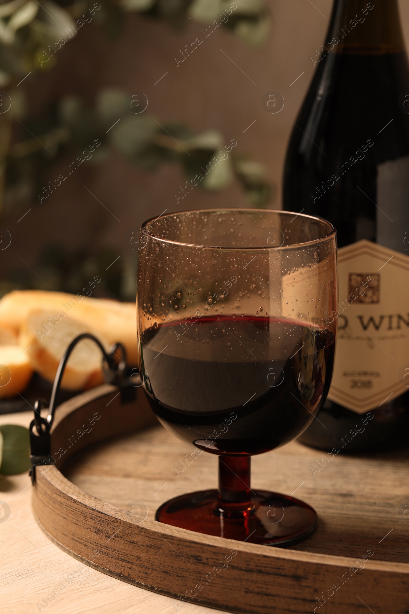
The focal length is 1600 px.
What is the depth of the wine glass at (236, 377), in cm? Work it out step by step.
Edges: (236, 208), (236, 540)
Real size: about 13.1 cm
Size in pixels = 540 - 208 = 332 px
Depth = focal length * real size / size in pixels = 1600 * 13.1 / 332 = 63.1 cm
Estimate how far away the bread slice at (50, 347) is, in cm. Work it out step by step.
Edges: (22, 346), (97, 347)
Real size: about 3.9 cm
Size in pixels = sqrt((97 - 22)^2 + (347 - 346)^2) = 75 px
Depth = focal length * real size / size in pixels = 1600 * 3.9 / 75 = 83.2 cm
